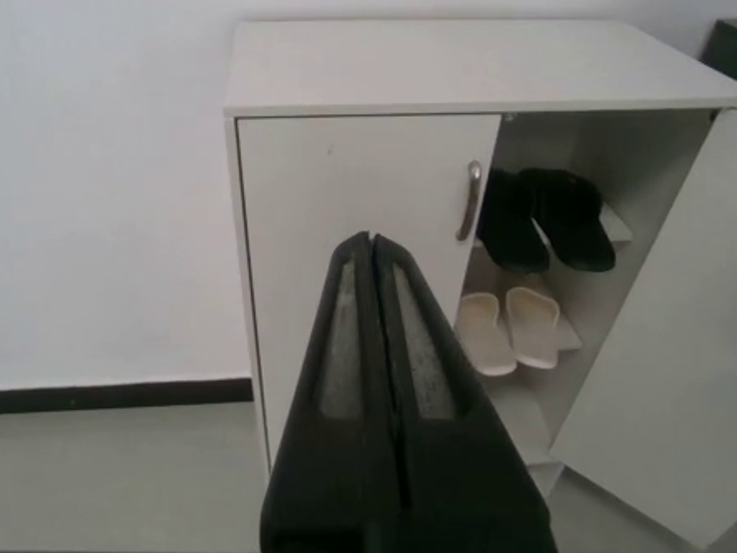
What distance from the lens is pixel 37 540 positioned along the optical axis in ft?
2.886

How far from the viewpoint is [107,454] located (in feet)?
3.474

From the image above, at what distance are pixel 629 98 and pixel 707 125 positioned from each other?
0.447 feet

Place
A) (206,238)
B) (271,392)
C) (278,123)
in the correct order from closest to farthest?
(278,123) < (271,392) < (206,238)

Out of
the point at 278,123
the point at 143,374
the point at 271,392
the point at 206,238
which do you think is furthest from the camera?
the point at 143,374

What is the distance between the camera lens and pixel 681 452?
0.826 metres

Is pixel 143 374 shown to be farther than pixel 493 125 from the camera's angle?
Yes

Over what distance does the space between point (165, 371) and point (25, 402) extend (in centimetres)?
30.2

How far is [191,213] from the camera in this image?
868mm

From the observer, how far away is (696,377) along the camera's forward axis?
75.5 centimetres

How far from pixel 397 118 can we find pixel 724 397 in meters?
0.583

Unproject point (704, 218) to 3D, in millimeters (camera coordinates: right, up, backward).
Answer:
(381, 66, -649)

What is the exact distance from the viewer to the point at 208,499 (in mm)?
1020

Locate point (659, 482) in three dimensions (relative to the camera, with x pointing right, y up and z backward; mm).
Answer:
(449, -320, -878)

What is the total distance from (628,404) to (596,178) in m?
0.340

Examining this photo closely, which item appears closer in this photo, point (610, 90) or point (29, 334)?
point (610, 90)

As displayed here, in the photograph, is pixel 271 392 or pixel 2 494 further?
pixel 2 494

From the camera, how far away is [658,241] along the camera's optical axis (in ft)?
2.273

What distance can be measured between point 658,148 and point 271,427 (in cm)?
62.7

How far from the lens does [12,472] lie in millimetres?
1016

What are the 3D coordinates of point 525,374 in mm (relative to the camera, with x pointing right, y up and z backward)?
(302, -191, -1087)

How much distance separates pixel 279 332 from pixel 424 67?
1.122 feet

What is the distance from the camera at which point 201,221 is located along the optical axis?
34.61 inches
